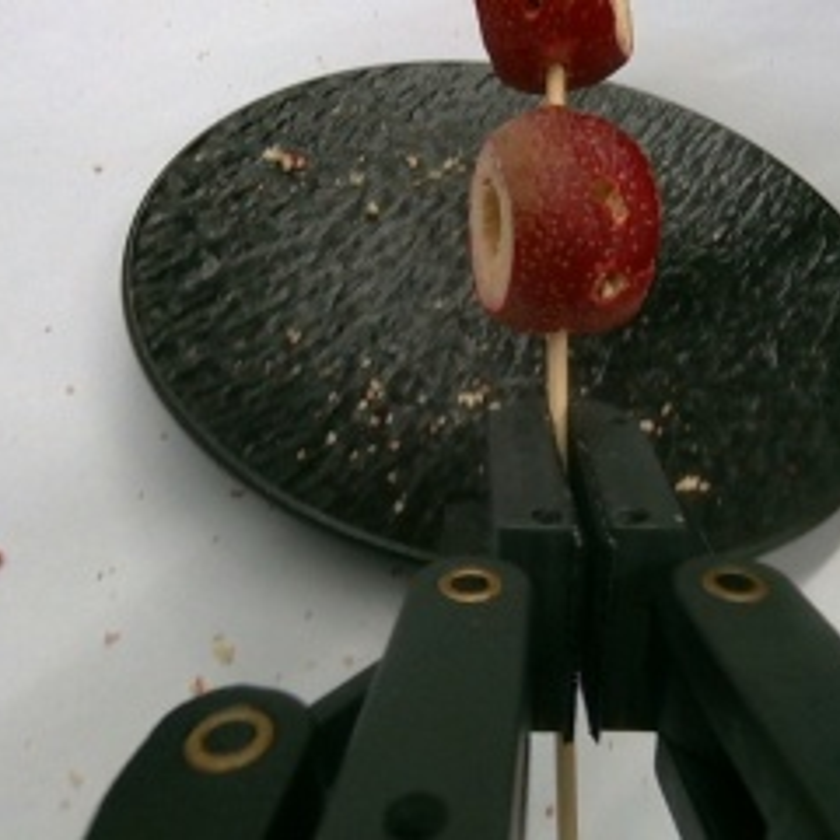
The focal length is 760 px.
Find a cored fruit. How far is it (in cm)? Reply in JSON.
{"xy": [565, 201], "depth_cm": 8.2}
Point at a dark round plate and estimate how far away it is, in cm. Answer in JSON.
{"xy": [334, 365], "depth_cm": 18.7}
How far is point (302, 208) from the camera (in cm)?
22.5
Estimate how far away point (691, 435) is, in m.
0.18
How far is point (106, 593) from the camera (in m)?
0.16
